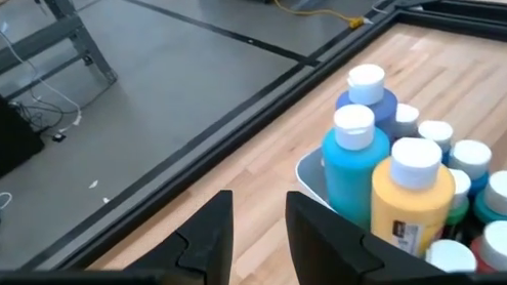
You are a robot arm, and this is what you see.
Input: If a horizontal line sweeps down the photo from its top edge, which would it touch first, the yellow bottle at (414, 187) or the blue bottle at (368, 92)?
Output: the blue bottle
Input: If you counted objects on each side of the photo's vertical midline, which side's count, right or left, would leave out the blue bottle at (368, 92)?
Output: left
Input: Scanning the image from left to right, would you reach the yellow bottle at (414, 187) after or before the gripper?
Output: after
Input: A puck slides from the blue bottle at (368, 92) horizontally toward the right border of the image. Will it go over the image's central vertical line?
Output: no
